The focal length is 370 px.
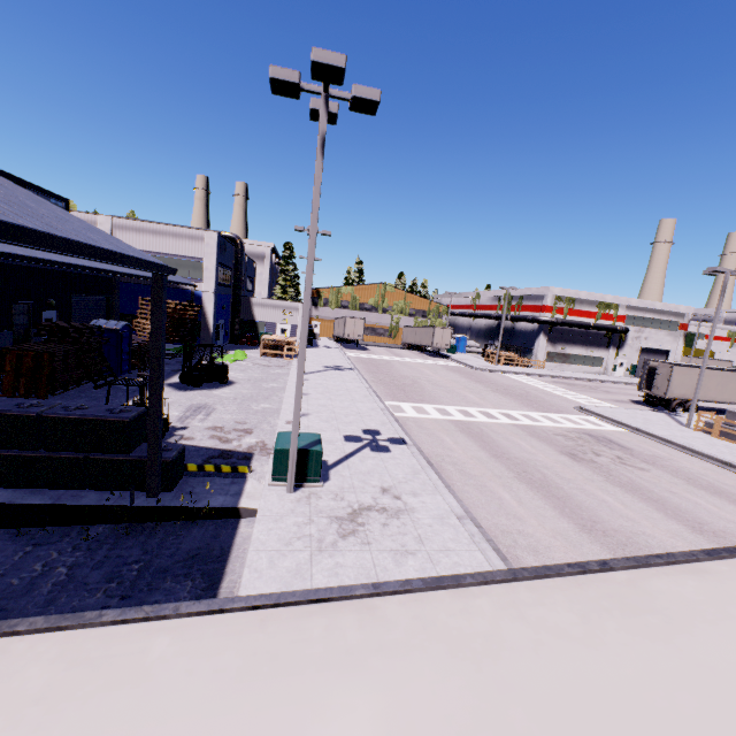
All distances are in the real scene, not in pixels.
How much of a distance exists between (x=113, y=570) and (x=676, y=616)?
912 centimetres

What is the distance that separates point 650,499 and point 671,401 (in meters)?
22.4

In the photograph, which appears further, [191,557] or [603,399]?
[603,399]

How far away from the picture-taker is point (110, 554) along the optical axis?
306 inches

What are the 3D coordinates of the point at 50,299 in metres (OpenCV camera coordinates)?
(-19.23, -4.14, 22.25)

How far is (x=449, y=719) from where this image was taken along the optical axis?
110cm

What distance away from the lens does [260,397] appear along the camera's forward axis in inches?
764

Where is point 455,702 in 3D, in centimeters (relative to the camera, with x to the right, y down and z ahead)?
(28, 105, 115)

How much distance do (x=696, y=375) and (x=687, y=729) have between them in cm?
3778

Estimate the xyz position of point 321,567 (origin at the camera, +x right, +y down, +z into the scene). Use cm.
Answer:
(-90, 387, 714)

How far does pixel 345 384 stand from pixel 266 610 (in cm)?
2298

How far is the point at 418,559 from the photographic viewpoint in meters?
7.71

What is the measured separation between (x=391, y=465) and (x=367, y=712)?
1147cm

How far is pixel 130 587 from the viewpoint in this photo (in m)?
6.95

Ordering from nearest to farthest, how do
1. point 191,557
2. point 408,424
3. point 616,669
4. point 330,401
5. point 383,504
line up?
point 616,669, point 191,557, point 383,504, point 408,424, point 330,401

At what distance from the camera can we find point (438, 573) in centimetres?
737

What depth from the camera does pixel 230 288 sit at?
3872cm

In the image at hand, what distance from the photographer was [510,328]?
189 ft

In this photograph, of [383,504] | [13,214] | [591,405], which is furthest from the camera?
[591,405]

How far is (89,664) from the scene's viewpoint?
124cm

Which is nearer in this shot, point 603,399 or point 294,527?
point 294,527

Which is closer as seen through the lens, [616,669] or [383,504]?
[616,669]

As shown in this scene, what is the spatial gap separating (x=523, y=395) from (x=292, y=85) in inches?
1080
